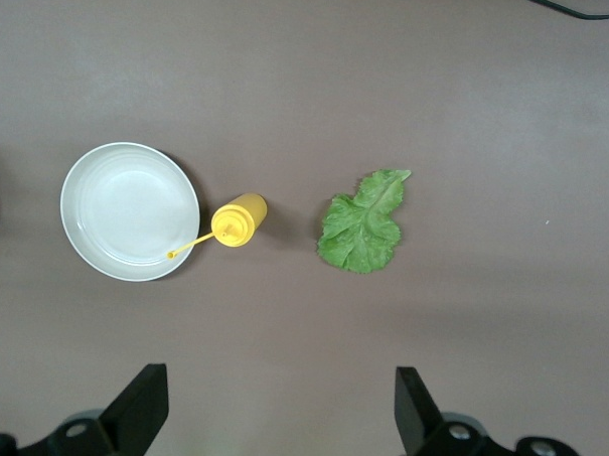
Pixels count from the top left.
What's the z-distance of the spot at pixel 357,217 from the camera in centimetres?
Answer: Roughly 55.4 centimeters.
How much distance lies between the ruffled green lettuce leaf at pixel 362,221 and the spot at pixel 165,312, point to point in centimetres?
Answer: Roughly 33.4 centimeters.
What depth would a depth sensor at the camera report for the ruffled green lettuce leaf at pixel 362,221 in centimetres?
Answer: Roughly 55.6 centimeters.
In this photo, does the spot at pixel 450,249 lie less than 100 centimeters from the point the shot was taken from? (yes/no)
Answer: Yes.
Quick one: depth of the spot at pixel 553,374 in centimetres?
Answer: Roughly 60.6 centimeters.
